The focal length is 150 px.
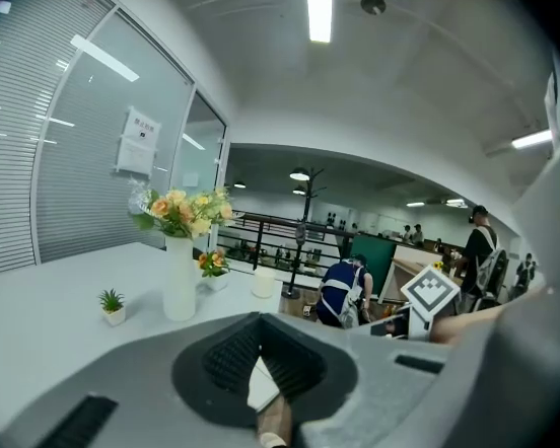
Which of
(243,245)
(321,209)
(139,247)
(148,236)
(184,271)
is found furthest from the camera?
(321,209)

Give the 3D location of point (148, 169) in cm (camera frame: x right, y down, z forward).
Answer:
(-104.1, -46.8, 94.5)

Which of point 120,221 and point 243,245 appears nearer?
point 120,221

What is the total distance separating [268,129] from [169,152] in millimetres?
1576

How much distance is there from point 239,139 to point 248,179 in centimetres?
278.0

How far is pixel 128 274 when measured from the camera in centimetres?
41.7

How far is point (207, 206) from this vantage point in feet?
0.938

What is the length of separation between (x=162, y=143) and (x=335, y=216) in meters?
4.467

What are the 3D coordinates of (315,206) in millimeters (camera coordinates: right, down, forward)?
(1073, -549, 4675)

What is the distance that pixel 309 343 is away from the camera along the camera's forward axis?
6.4 cm

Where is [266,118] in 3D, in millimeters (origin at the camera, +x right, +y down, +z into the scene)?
(-182, -1713, 2211)

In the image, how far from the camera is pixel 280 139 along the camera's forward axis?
85.86 inches

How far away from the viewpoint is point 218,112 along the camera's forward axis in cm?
174.2

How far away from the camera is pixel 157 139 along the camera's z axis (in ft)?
3.149

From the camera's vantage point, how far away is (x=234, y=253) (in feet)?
9.153

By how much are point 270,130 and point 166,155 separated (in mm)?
1619

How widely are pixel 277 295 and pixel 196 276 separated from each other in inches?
14.11

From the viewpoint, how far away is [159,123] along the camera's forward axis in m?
0.935

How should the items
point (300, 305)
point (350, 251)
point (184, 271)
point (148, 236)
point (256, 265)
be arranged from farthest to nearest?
1. point (256, 265)
2. point (350, 251)
3. point (300, 305)
4. point (148, 236)
5. point (184, 271)

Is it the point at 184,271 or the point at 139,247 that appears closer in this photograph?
the point at 184,271

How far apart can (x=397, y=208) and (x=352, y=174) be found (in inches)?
68.69

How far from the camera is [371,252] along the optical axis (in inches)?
80.55

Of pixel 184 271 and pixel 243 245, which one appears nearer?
pixel 184 271
